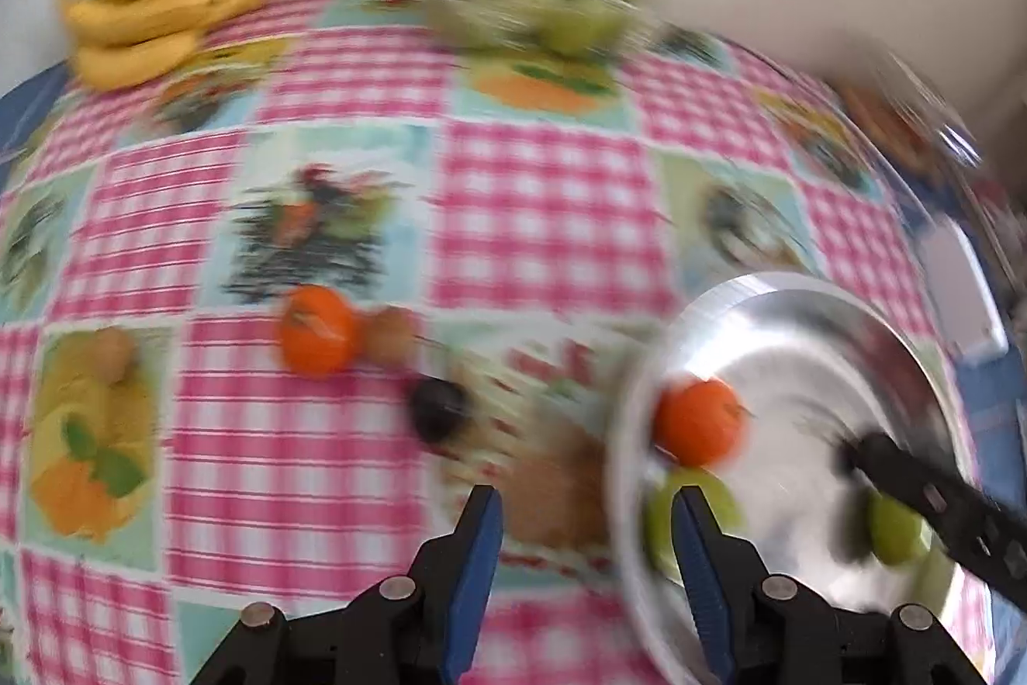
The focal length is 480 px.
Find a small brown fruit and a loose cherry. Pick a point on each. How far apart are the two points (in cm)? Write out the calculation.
Small brown fruit: at (391, 335), depth ≈ 17.5 cm
Loose cherry: at (437, 409), depth ≈ 17.3 cm
Offset in the image plane ≈ 3.5 cm
Depth offset = 17.5 - 17.3 = 0.2 cm
Straight-line distance = sqrt(offset in the image plane^2 + depth offset^2) = sqrt(3.5^2 + 0.2^2) = 3.5 cm
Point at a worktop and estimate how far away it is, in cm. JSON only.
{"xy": [555, 209], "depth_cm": 24.0}
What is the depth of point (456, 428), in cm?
17.8
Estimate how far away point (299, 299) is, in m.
0.158
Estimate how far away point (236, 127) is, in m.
0.203
